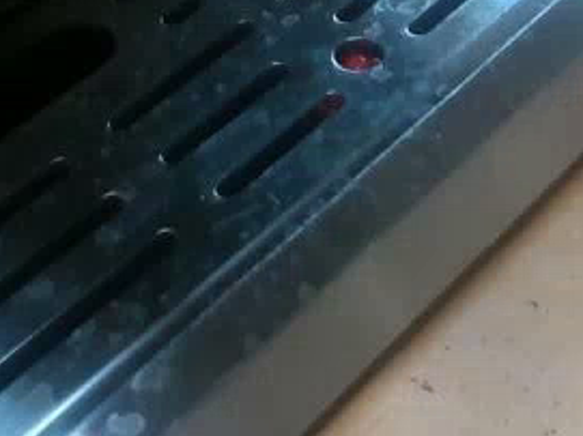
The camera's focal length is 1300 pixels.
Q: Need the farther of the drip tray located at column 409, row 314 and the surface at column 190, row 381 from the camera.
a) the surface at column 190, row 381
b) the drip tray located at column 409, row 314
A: b) the drip tray located at column 409, row 314
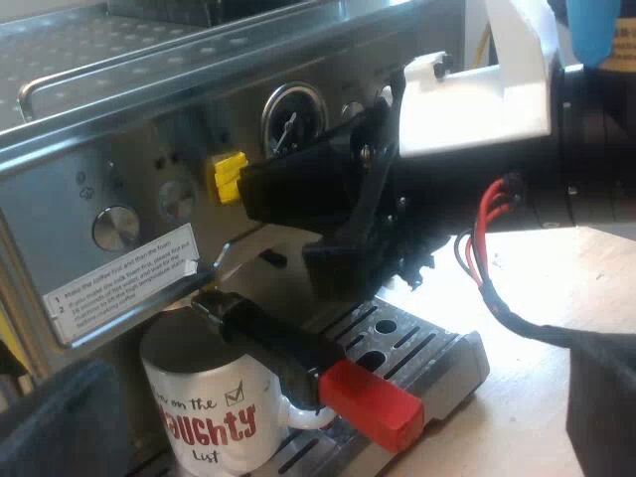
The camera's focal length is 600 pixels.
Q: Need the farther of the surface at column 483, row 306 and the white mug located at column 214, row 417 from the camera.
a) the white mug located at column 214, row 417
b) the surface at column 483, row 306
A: b) the surface at column 483, row 306
